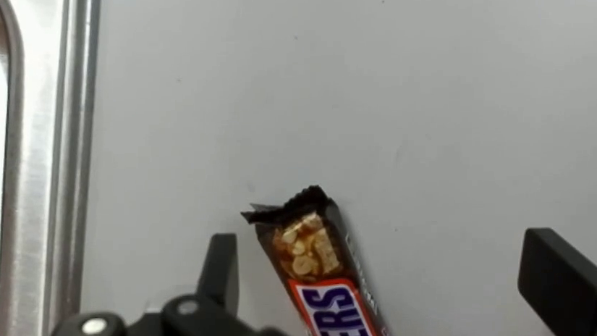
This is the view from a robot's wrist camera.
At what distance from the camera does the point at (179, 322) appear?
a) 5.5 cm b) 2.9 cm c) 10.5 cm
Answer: c
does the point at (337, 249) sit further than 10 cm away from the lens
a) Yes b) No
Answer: a
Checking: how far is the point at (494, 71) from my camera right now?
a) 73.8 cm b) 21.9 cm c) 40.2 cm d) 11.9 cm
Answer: b
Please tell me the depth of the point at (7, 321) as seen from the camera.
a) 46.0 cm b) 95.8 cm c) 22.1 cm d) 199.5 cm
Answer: c
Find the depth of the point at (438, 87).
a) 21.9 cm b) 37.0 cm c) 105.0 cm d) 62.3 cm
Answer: a
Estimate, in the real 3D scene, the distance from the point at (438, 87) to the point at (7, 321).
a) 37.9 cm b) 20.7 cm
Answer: b
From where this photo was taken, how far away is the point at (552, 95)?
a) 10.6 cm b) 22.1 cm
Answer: b
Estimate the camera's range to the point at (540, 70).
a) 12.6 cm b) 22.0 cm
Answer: b
